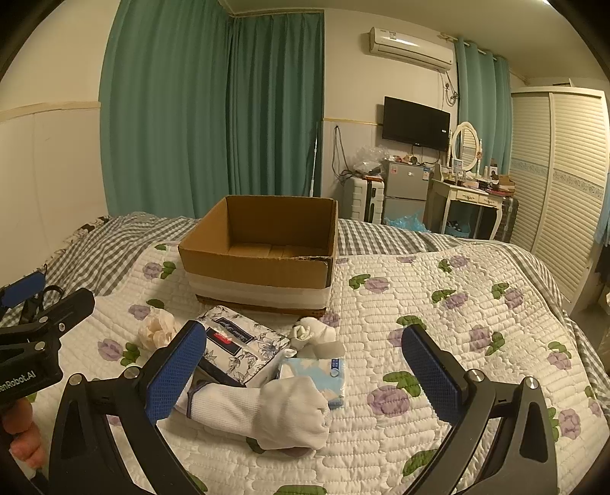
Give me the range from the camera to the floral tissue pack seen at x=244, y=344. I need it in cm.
~23.6 cm.
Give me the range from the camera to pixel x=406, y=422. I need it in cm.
~18.4 cm.
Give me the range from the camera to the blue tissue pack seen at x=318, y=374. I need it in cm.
~23.0 cm.
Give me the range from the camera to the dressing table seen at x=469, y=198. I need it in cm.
~171.5 cm.
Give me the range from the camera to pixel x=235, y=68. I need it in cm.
~167.2 cm.
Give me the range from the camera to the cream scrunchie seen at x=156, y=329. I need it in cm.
~23.4 cm.
